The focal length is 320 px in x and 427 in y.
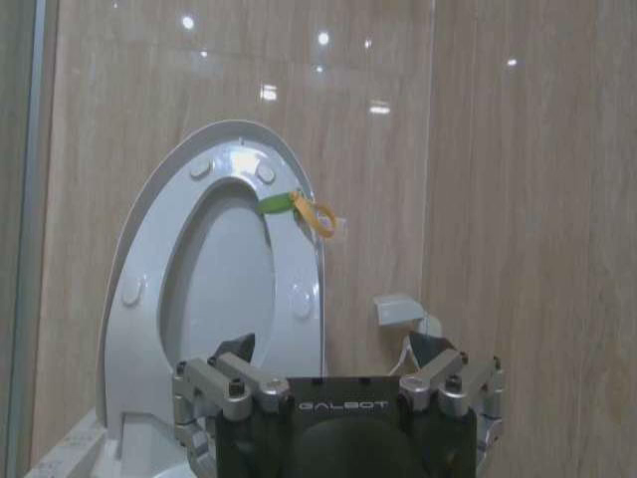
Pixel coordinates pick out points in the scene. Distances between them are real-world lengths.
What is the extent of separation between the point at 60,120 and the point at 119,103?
167 millimetres

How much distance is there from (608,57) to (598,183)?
11.4 centimetres

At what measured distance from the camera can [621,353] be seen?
13.46 inches

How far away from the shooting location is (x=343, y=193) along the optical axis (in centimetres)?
90.2

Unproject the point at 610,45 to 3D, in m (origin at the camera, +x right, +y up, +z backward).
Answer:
(0.344, 0.180, -0.379)

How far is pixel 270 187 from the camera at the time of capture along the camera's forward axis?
0.613 m

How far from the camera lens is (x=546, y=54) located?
0.489 metres

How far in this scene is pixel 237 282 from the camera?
2.032 feet

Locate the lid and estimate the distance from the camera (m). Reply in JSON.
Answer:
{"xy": [179, 164], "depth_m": 0.653}

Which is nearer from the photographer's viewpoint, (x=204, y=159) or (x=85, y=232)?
(x=204, y=159)

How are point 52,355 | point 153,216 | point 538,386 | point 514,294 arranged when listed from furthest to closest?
point 52,355 > point 153,216 > point 514,294 > point 538,386

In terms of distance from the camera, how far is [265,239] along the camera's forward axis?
2.073ft

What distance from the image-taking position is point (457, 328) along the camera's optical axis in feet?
2.383

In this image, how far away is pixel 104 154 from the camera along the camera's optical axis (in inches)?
35.10

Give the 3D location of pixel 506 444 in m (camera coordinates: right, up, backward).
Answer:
(0.305, -0.244, -0.527)

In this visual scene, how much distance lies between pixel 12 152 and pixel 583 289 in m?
1.214

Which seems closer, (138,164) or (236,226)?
(236,226)

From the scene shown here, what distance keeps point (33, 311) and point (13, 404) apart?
181 millimetres
